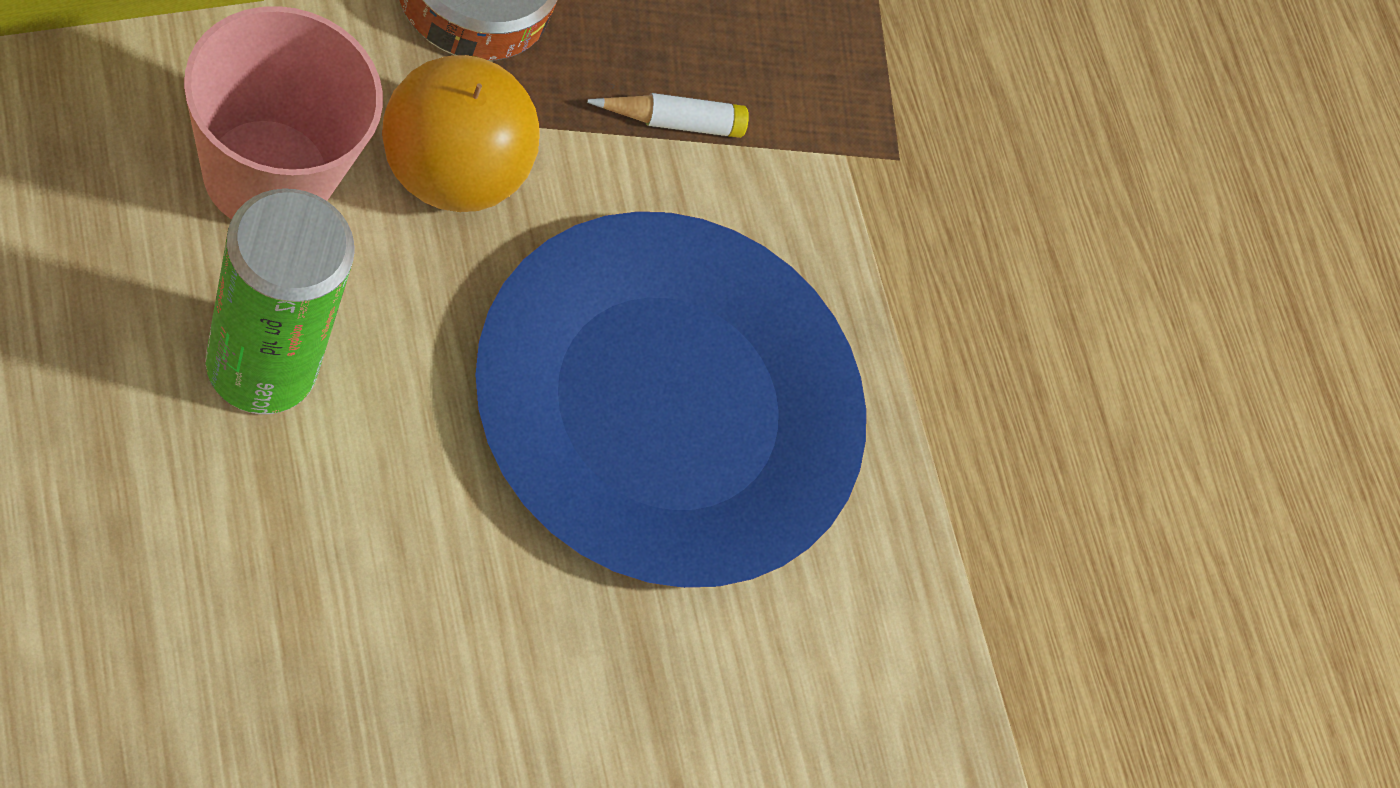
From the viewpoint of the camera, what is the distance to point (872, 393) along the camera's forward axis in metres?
1.017

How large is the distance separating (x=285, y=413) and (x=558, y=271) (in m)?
0.157

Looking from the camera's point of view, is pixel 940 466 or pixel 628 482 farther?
pixel 940 466

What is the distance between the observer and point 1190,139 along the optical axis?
2391 millimetres

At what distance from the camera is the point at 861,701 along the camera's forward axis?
945 mm

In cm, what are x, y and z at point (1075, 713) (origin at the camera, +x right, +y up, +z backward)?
(39.8, -33.9, -202.8)

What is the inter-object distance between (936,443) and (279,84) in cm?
127.0

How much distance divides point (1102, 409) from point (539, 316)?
1345 millimetres

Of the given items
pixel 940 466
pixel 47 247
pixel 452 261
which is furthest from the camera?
pixel 940 466

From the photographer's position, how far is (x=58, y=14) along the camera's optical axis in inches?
37.24

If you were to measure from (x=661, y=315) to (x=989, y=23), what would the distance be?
1.486 meters

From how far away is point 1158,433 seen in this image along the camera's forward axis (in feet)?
7.224

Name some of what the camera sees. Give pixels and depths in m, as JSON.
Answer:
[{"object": "can", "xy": [277, 299], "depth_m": 0.795}, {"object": "cup", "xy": [279, 104], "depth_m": 0.957}]

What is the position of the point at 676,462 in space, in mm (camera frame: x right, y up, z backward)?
(-12, -34, -961)

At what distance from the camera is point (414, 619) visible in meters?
0.893

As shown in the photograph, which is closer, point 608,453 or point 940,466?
point 608,453

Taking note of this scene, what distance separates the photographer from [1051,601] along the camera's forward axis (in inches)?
81.61

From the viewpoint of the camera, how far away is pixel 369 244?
962mm
